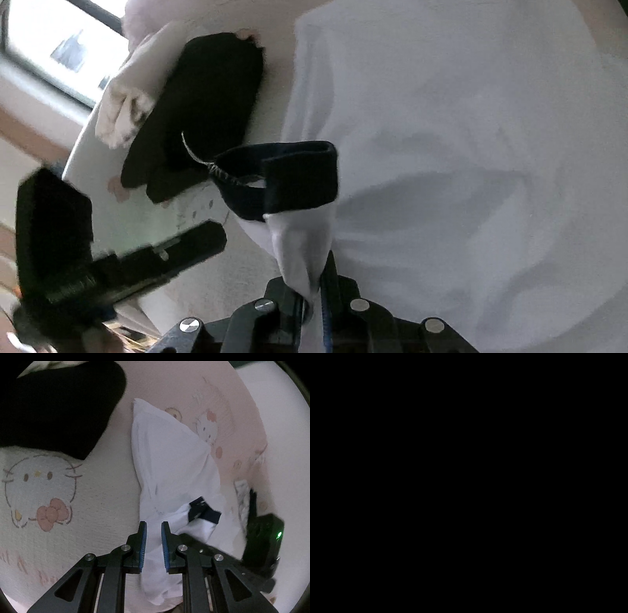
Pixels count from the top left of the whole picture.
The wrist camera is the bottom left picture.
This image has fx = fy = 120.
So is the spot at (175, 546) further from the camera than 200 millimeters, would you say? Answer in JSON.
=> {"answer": false}
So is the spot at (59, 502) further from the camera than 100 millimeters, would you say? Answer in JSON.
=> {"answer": true}
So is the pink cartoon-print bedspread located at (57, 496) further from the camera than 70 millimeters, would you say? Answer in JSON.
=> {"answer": true}
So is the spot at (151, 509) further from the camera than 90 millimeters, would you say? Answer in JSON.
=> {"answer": true}
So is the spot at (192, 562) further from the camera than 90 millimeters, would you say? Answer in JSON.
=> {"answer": false}
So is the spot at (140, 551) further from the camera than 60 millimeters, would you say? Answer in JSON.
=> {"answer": true}
